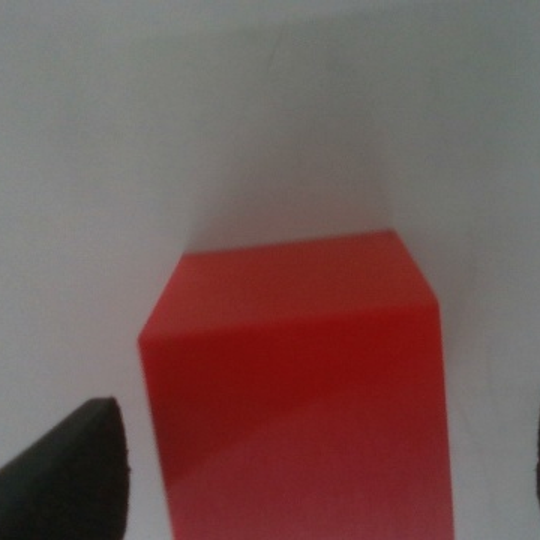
fingertip aim correction toward the red cube seen at (293, 381)	Left: 0.8 cm, up: 1.4 cm.
measured depth of the red cube seen at (293, 381)	11.3 cm.
